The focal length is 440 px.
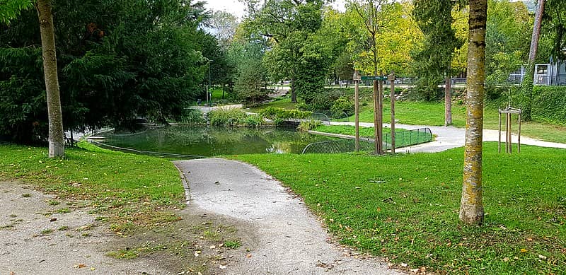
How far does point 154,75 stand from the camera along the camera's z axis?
49.6 ft

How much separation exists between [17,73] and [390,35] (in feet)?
75.5

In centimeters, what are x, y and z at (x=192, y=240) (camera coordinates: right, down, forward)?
(-109, 124, 538)

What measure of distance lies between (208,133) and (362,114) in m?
12.5

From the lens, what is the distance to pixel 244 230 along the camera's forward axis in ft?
19.1

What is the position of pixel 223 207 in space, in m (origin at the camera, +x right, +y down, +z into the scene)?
(-0.93, 1.10, 6.99)

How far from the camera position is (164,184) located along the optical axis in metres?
8.63

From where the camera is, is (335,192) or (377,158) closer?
(335,192)

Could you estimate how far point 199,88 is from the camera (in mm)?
17531

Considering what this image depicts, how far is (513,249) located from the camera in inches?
187

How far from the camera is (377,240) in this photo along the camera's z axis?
17.0 feet

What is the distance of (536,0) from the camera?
1318 cm

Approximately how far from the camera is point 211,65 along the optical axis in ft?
165

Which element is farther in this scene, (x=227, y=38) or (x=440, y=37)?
(x=227, y=38)

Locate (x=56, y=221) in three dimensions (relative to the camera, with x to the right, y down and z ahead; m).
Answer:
(-3.16, 1.17, 6.19)

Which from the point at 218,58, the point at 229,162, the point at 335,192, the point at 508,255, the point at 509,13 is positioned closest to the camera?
the point at 508,255

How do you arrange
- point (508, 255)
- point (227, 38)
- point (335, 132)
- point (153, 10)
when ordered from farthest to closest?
point (227, 38), point (335, 132), point (153, 10), point (508, 255)

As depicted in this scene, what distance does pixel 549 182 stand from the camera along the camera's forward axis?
8.12m

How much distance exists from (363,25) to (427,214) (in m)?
26.8

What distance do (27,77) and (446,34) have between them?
37.5 ft

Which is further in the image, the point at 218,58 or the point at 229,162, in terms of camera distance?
the point at 218,58

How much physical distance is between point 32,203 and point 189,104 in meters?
9.86

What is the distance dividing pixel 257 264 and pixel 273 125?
30.4 m
